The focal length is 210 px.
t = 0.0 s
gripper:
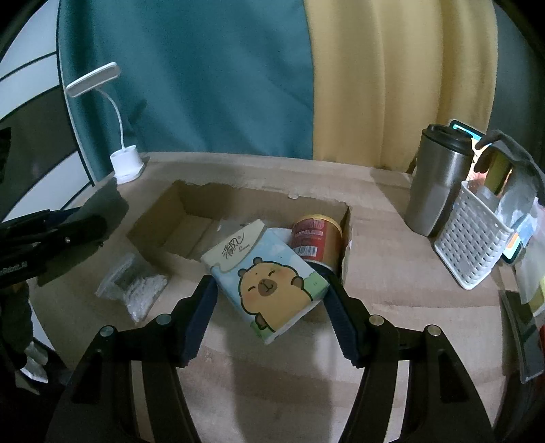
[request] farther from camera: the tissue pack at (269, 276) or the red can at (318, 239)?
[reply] Between the tissue pack at (269, 276) and the red can at (318, 239), the object deeper in the scene is the red can.
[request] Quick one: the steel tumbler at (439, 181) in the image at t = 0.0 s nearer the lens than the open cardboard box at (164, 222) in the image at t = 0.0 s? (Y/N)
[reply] Y
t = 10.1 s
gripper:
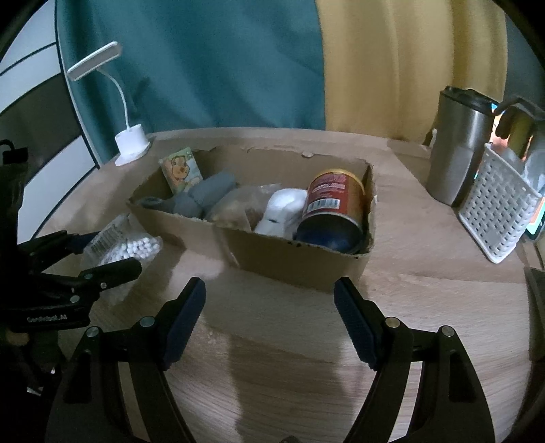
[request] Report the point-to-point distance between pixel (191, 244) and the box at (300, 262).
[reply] Going straight from pixel (191, 244) to the box at (300, 262) covers 12.1 centimetres.
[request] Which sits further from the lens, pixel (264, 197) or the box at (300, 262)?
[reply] Depth comparison of the box at (300, 262) and pixel (264, 197): the farther is pixel (264, 197).
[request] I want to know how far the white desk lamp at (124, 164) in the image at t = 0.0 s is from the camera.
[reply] Seen from the camera, the white desk lamp at (124, 164) in the image at t = 0.0 s lies at a depth of 46.4 centimetres.
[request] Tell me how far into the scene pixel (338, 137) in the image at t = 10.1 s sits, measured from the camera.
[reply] The camera depth at pixel (338, 137) in the image at t = 10.1 s is 40.9 centimetres.
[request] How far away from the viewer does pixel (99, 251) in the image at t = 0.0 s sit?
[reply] The z-distance from the camera to pixel (99, 251) in the image at t = 0.0 s is 29.0 centimetres.
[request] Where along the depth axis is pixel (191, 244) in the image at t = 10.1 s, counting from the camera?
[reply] From the lens, pixel (191, 244) in the image at t = 10.1 s is about 21.2 centimetres away.
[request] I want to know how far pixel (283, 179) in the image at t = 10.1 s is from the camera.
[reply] The z-distance from the camera to pixel (283, 179) in the image at t = 10.1 s is 25.3 centimetres.
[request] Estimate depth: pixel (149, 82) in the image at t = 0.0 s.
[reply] The z-distance from the camera to pixel (149, 82) in the image at t = 0.0 s is 40.1 centimetres.
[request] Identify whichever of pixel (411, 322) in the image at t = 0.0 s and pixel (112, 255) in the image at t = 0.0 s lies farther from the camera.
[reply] Given pixel (411, 322) in the image at t = 0.0 s and pixel (112, 255) in the image at t = 0.0 s, the farther one from the lens is pixel (112, 255) in the image at t = 0.0 s.
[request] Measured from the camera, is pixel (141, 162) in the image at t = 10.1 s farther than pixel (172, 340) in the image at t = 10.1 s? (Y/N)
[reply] Y
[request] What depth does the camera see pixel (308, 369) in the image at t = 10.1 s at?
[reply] Pixel (308, 369) in the image at t = 10.1 s sits 13.3 centimetres from the camera.
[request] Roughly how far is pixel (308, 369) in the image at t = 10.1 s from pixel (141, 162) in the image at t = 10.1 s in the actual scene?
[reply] distance from pixel (308, 369) in the image at t = 10.1 s to pixel (141, 162) in the image at t = 10.1 s is roughly 54.0 centimetres
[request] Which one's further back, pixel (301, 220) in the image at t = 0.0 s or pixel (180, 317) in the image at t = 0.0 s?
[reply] For pixel (301, 220) in the image at t = 0.0 s versus pixel (180, 317) in the image at t = 0.0 s, the deeper object is pixel (301, 220) in the image at t = 0.0 s.
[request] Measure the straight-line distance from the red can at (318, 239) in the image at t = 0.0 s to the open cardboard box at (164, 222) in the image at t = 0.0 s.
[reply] The 3D distance between the red can at (318, 239) in the image at t = 0.0 s and the open cardboard box at (164, 222) in the image at t = 0.0 s comes to 22.9 centimetres.
